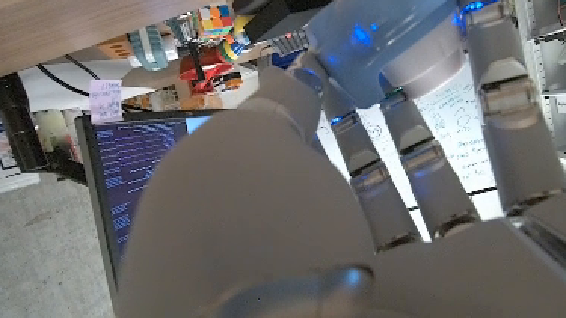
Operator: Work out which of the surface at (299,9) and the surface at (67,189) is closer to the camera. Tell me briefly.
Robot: The surface at (299,9).
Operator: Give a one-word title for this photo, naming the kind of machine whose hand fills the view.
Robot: Robot
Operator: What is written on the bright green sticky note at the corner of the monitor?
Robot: The note is pale purple, not green.
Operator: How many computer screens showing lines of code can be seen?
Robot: One
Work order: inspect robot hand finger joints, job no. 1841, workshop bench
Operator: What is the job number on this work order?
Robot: Job no. 1841
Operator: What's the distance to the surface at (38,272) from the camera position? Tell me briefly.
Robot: I'd say 1.249 m.
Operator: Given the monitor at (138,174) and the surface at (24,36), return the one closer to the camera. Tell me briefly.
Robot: It looks like the surface at (24,36) is nearer.
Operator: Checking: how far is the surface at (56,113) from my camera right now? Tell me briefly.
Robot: 1.244 m from the camera.
